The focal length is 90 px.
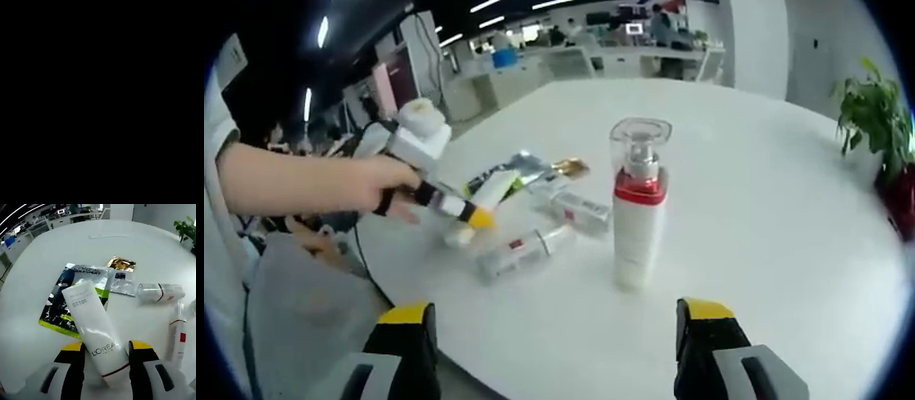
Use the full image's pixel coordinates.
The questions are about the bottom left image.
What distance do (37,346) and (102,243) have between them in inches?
13.89

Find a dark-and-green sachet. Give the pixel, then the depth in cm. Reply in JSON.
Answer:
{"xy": [62, 305], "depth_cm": 15.7}

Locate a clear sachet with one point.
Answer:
(121, 281)

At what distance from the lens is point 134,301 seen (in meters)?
0.155

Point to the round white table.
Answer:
[30, 255]

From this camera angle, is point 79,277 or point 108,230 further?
point 108,230

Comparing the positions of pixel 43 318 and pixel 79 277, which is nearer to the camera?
pixel 43 318

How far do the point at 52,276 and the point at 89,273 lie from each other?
9.9 centimetres

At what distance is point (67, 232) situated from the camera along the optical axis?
0.407 metres

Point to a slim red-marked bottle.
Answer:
[178,336]

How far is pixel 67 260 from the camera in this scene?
230 mm

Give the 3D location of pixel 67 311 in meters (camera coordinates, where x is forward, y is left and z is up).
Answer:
(0.151, 0.053, -0.016)

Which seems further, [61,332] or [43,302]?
[43,302]

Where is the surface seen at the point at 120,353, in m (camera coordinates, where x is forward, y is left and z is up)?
(0.114, -0.033, -0.077)

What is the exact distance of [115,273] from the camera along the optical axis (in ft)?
0.618

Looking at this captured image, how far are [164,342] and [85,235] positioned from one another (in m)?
0.473

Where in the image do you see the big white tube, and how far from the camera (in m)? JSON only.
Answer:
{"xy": [94, 326], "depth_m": 0.128}

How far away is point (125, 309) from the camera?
14.8 centimetres

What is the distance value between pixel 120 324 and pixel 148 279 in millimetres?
128

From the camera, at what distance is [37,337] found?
0.425ft

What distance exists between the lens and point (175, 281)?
0.583 feet

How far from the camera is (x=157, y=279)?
181mm

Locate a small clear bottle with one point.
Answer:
[159,292]
